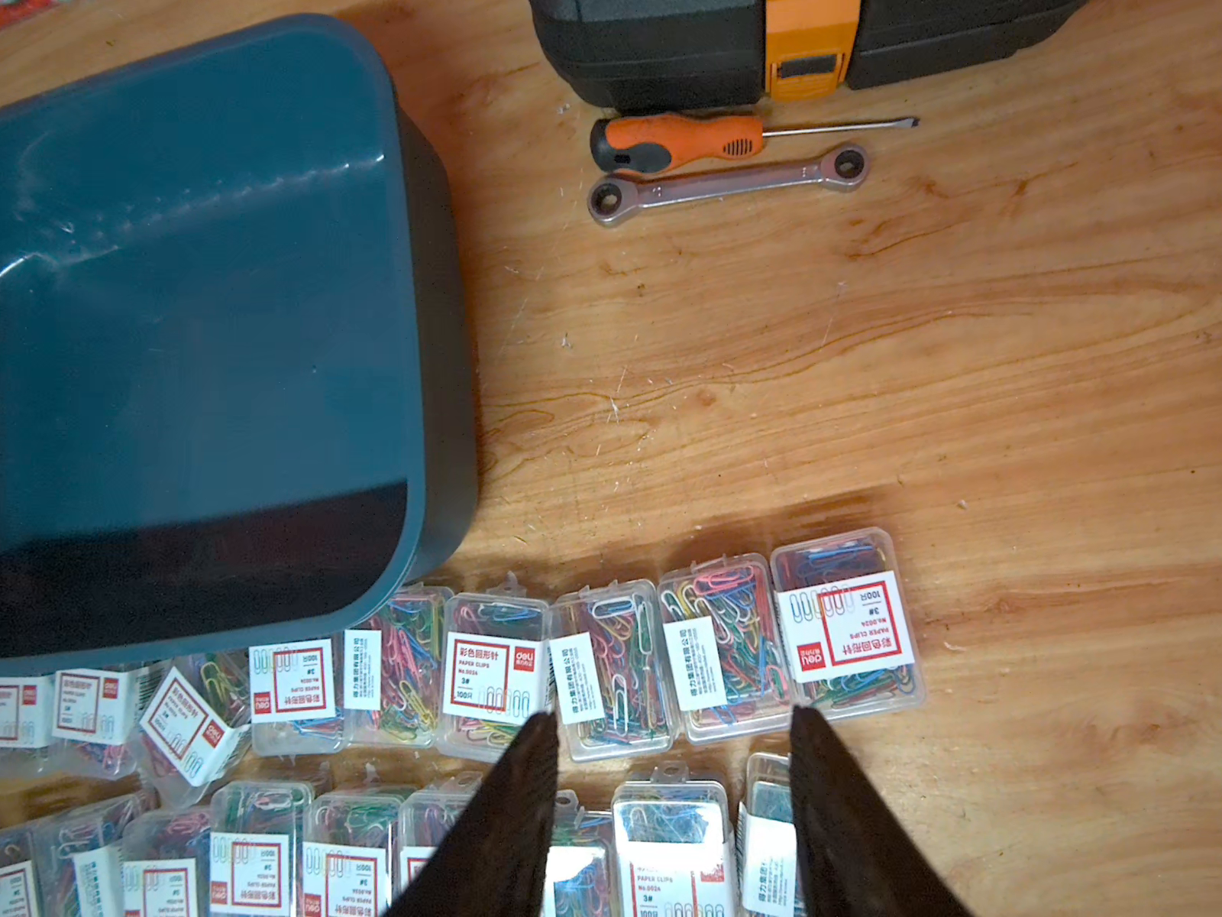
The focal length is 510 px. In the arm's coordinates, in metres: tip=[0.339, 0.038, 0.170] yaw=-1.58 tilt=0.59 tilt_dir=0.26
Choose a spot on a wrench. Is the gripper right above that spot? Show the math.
Wrench: pixel (622, 196)
Spot straight below the gripper: (732, 603)
Offset right in the image ≈ -0.055 m
Offset up in the image ≈ 0.186 m
Image right, in the arm's axes = (cos(yaw), sin(yaw)) = (cos(-1.58), sin(-1.58)) = (-0.009, -1.000)
Image up, in the arm's axes = (-sin(yaw), cos(yaw)) = (1.000, -0.009)
Move = offset right * image right + offset up * image up = -0.055 * (-0.009, -1.000) + 0.186 * (1.000, -0.009) = (0.186, 0.053) m
New position = tip + move = (0.339, 0.038) + (0.186, 0.053) = (0.525, 0.091) m
Length of the move = sqrt(0.186^2 + 0.053^2) = 0.193 m
Lined up (within 0.02 m)? 0.193 >= 0.02, so no
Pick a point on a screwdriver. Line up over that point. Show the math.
Screwdriver: pixel (653, 144)
Spot straight below the gripper: (732, 603)
Offset right in the image ≈ -0.035 m
Offset up in the image ≈ 0.200 m
Image right, in the arm's axes = (cos(yaw), sin(yaw)) = (cos(-1.58), sin(-1.58)) = (-0.009, -1.000)
Image up, in the arm's axes = (-sin(yaw), cos(yaw)) = (1.000, -0.009)
Move = offset right * image right + offset up * image up = -0.035 * (-0.009, -1.000) + 0.200 * (1.000, -0.009) = (0.200, 0.033) m
New position = tip + move = (0.339, 0.038) + (0.200, 0.033) = (0.539, 0.071) m
Length of the move = sqrt(0.200^2 + 0.033^2) = 0.203 m
Lined up to begin with (within 0.02 m)? 0.203 >= 0.02, so no
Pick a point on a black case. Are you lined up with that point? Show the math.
Black case: pixel (663, 55)
Spot straight below the gripper: (732, 603)
Offset right in the image ≈ -0.026 m
Offset up in the image ≈ 0.222 m
Image right, in the arm's axes = (cos(yaw), sin(yaw)) = (cos(-1.58), sin(-1.58)) = (-0.009, -1.000)
Image up, in the arm's axes = (-sin(yaw), cos(yaw)) = (1.000, -0.009)
Move = offset right * image right + offset up * image up = -0.026 * (-0.009, -1.000) + 0.222 * (1.000, -0.009) = (0.222, 0.024) m
New position = tip + move = (0.339, 0.038) + (0.222, 0.024) = (0.561, 0.062) m
Length of the move = sqrt(0.222^2 + 0.024^2) = 0.223 m
Lined up (within 0.02 m)? 0.223 >= 0.02, so no
